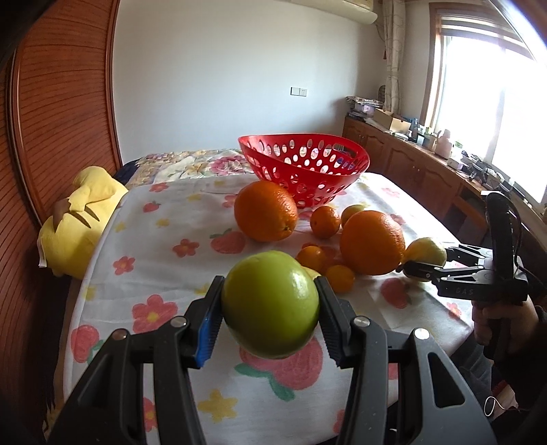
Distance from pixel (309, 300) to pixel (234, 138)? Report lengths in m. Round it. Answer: ~2.15 meters
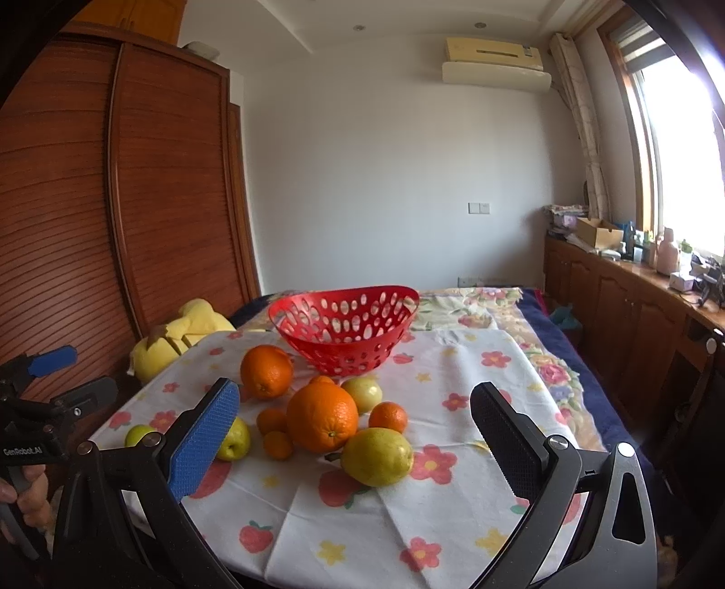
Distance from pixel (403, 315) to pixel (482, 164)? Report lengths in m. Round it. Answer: ~1.88 meters
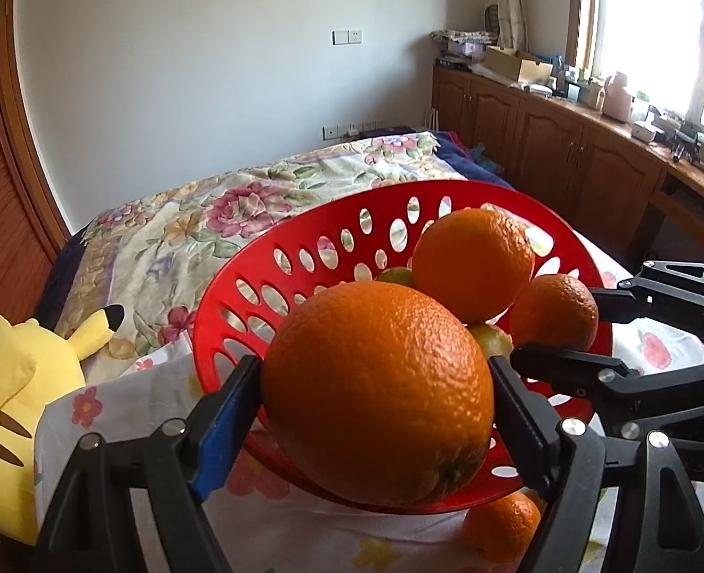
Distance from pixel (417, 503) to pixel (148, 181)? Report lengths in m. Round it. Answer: ~2.07 meters
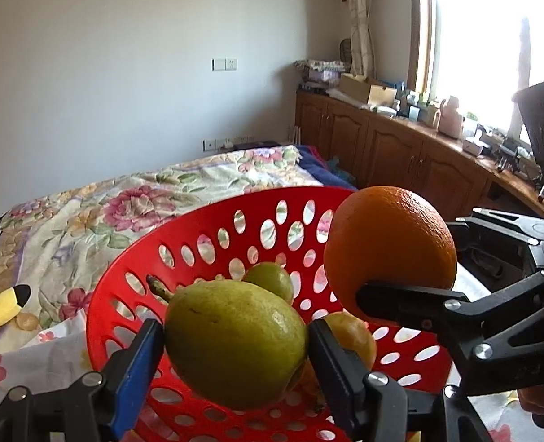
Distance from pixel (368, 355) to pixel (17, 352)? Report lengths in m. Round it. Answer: ~0.32 meters
